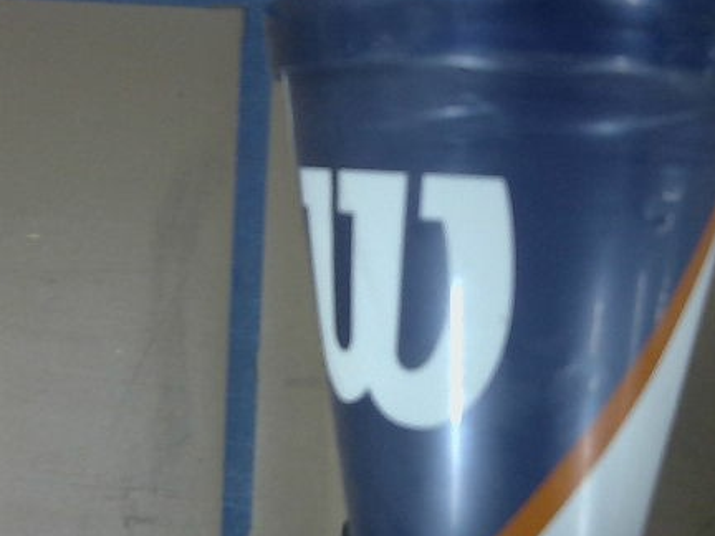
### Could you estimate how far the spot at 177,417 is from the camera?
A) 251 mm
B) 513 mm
A) 251 mm

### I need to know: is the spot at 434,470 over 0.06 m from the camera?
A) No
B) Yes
B) Yes

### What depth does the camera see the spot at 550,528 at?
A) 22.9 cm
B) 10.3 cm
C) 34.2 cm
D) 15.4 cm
B) 10.3 cm

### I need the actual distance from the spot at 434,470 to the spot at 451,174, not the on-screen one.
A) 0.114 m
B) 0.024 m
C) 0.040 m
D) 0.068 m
C) 0.040 m

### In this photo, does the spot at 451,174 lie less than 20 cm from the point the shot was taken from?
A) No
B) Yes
B) Yes

